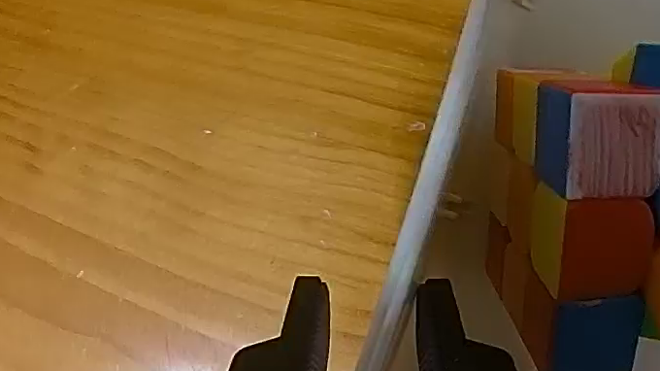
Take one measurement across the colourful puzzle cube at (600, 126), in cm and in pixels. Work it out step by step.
True size ≈ 2.4 cm
Edges: (597, 198), (602, 80)
Size in the image = √((602 − 597)² + (198 − 80)²) = 118 px
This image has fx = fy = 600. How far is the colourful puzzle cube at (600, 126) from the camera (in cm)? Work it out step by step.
Distance = focal length × true size ÷ size in the image = 600 × 2.4 ÷ 118 = 12.2 cm
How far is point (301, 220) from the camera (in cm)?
20.9
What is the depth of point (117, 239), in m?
0.219
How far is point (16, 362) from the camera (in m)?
0.223
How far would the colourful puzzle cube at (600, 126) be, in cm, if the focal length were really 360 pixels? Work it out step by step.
Distance = focal length × true size ÷ size in the image = 360 × 2.4 ÷ 118 = 7.3 cm
